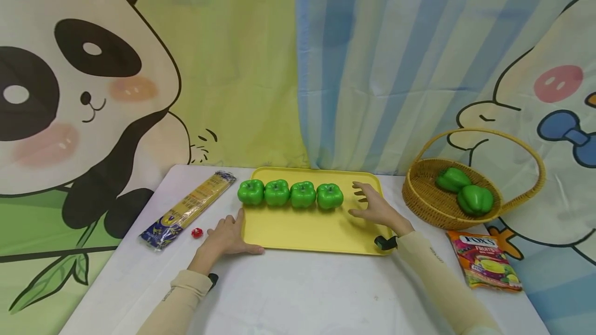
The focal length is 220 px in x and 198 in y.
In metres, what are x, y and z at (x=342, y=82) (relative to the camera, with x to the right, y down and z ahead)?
(0.104, -0.231, 0.533)

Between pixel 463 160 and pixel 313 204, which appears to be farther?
pixel 463 160

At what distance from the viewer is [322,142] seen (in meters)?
0.639

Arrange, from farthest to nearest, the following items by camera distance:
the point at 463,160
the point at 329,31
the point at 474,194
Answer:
the point at 463,160 → the point at 474,194 → the point at 329,31

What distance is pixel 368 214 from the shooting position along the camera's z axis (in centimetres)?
53.1

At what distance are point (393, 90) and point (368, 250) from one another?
1.479 feet

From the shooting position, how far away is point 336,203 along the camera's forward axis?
1.945 ft

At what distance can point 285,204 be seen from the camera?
0.655m

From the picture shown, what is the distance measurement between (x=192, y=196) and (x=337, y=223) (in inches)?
17.00

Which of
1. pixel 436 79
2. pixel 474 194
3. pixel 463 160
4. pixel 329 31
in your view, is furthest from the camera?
pixel 463 160

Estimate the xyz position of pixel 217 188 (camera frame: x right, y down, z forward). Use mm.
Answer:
(-255, 70, 676)

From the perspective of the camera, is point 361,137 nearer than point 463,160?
Yes

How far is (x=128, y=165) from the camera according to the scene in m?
0.578

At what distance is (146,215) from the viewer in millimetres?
635

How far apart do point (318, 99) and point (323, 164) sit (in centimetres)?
26.5

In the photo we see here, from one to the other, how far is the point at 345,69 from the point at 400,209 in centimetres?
46.6

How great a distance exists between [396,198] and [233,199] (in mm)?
510

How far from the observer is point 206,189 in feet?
2.181

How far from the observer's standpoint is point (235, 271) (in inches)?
20.63

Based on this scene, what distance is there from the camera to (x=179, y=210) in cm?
60.7

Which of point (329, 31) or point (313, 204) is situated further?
point (313, 204)

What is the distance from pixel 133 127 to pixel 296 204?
48.4 cm

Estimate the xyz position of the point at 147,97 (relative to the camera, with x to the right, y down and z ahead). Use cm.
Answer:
(-39.1, -20.0, 55.6)
